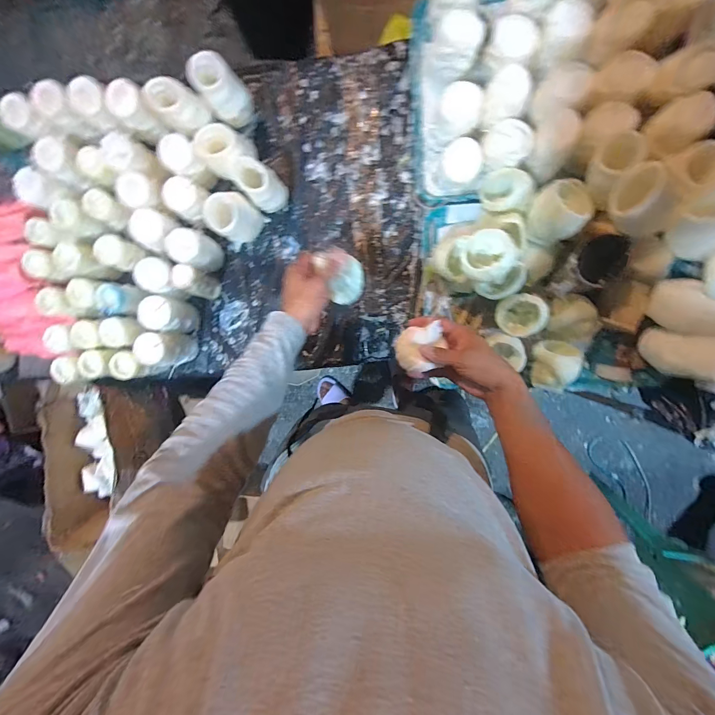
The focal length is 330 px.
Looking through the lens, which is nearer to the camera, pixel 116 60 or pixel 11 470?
pixel 11 470

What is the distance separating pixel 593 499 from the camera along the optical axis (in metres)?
0.374

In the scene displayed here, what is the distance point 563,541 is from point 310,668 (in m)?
0.346

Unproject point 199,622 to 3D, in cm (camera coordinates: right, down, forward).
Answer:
(-8.9, 15.0, 18.7)

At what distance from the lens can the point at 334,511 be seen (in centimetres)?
26.9

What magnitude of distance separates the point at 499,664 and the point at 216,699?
14.0cm

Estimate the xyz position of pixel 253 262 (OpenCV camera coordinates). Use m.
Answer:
(-0.212, -0.194, 0.675)

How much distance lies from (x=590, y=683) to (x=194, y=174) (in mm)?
744

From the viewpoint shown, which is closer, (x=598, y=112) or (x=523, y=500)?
(x=523, y=500)

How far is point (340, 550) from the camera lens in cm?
23.6

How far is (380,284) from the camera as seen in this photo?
659 mm

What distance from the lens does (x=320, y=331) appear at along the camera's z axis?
0.672 m

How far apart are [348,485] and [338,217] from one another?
53.8 cm

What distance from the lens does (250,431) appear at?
1.313ft

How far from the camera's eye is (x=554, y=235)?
51.1 centimetres

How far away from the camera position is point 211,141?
576 millimetres

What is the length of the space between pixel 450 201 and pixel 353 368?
83.3cm

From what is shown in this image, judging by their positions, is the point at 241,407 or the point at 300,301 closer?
the point at 241,407

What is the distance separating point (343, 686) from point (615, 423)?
57.04 inches

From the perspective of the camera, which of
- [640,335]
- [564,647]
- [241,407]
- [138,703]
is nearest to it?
[138,703]

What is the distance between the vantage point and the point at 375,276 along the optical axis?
658mm

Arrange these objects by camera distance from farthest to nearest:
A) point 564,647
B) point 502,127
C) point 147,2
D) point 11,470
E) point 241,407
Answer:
point 147,2, point 11,470, point 502,127, point 241,407, point 564,647

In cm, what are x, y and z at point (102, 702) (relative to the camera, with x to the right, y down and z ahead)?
(-12.1, 16.3, 15.7)
